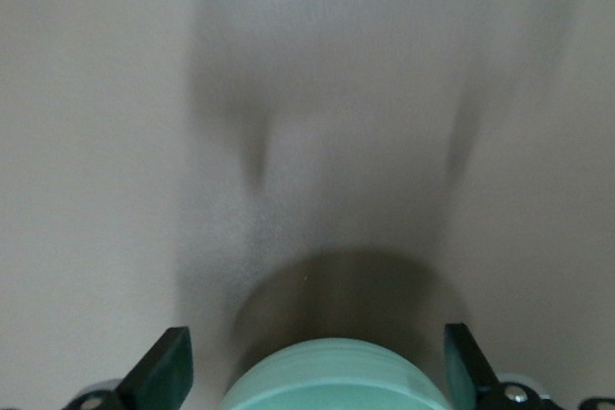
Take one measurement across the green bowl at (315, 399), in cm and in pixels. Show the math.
Real size ≈ 9.0 cm
Edges: (232, 388), (437, 388)
Size in the image = 437 − 232 = 205 px
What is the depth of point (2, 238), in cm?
20.2
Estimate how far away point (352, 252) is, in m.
0.218
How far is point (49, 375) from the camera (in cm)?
23.0
